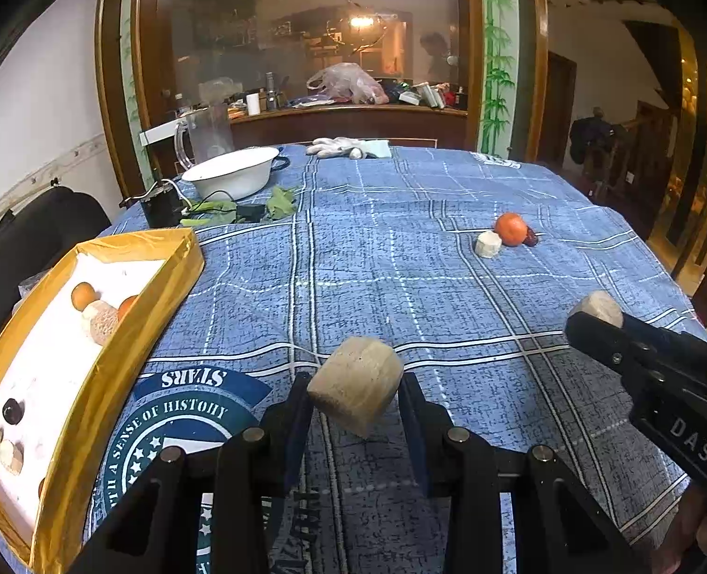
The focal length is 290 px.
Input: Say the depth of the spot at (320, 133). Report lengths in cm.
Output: 81.5 centimeters
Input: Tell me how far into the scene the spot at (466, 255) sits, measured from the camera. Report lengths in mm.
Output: 259 millimeters
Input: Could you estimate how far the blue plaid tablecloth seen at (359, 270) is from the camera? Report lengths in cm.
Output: 23.9 centimeters
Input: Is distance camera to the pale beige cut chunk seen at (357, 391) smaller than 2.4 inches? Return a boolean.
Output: false
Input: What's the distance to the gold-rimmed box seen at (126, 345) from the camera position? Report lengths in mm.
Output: 146 millimeters
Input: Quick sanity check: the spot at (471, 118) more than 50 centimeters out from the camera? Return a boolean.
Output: true
